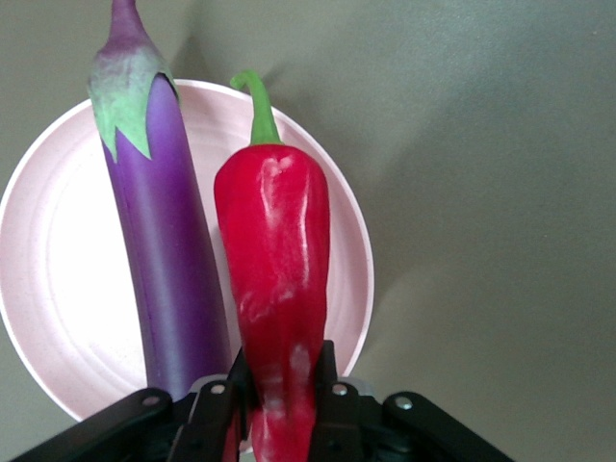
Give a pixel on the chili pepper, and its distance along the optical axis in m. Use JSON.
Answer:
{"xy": [274, 289], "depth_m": 0.130}

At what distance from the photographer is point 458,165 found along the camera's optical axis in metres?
0.200

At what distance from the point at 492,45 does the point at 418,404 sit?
18.0 centimetres

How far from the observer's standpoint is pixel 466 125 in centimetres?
19.7

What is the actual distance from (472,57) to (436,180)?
0.066 m

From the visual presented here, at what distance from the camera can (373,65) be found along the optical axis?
0.196 m

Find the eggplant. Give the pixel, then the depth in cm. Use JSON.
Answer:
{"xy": [165, 251], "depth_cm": 15.7}

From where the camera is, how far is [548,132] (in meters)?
0.195

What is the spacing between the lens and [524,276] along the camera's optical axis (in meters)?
0.205

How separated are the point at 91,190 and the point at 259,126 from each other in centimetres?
11.2

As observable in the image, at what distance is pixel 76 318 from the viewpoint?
21.4cm

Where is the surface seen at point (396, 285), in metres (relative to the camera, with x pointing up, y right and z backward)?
(-0.028, 0.048, -0.210)

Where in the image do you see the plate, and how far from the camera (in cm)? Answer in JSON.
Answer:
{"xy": [57, 289], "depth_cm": 21.1}

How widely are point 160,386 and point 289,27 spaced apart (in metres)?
0.188

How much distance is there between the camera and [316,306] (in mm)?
134

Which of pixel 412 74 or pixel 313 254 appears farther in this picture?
pixel 412 74

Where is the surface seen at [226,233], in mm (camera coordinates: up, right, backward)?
(1, -31, -138)

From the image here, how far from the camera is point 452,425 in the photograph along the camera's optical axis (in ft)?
0.328

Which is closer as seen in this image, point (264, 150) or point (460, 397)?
point (264, 150)
